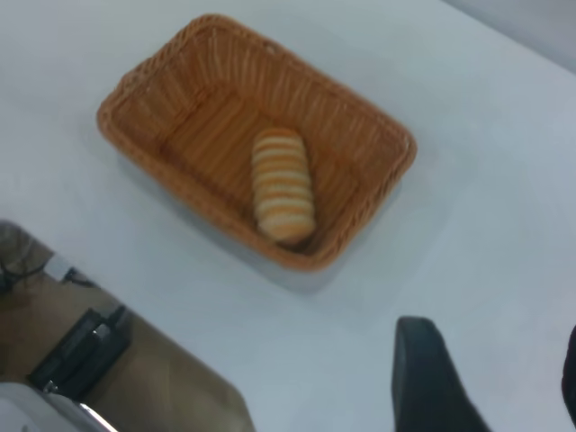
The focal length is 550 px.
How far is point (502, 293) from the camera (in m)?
0.596
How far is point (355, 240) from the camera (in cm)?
61.4
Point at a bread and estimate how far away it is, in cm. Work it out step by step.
Location: (282, 184)
Edge pixels: (252, 188), (311, 184)
Size in the image = √((311 - 252)² + (188 - 184)²) = 59 px
Actual size ≈ 6.4 cm
Depth = focal length × actual size / size in the image = 550 × 6.4 / 59 = 59.7 cm
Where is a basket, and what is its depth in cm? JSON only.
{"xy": [313, 259], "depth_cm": 50.6}
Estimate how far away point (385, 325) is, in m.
0.579
